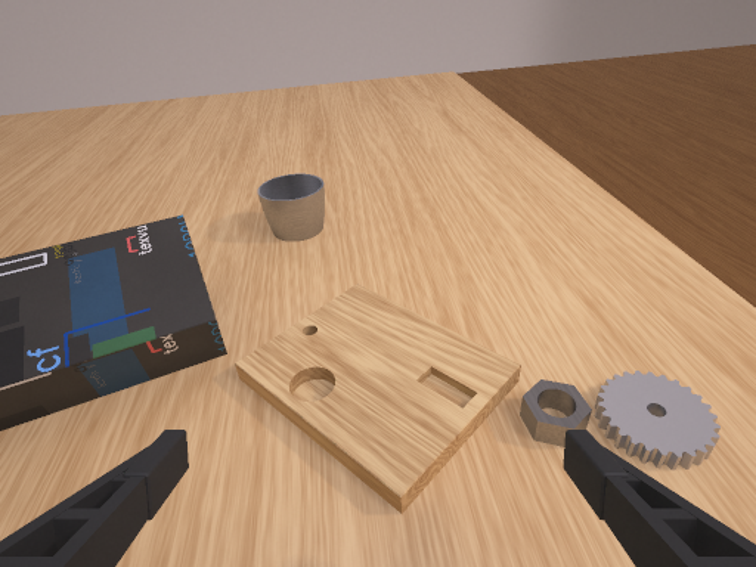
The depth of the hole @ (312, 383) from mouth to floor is 0.9 centimeters.
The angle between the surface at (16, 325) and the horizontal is 14 degrees.
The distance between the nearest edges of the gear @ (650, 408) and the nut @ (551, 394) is 0.6 centimeters.
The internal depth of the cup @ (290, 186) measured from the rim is 3.2 centimeters.
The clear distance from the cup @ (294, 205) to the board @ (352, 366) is 8.9 centimeters.
